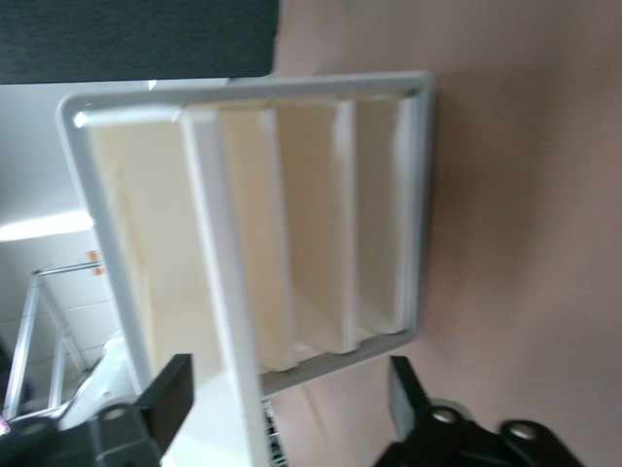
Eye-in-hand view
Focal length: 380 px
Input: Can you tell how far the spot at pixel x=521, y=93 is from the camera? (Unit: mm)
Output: 261 mm
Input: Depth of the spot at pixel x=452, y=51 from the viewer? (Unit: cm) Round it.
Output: 31 cm
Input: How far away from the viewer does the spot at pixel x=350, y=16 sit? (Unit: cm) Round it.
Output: 45 cm
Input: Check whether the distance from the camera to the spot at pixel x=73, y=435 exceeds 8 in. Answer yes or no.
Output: No
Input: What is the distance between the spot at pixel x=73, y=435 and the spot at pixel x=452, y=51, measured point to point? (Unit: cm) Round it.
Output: 35 cm
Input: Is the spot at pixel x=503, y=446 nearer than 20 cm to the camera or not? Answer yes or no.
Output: Yes
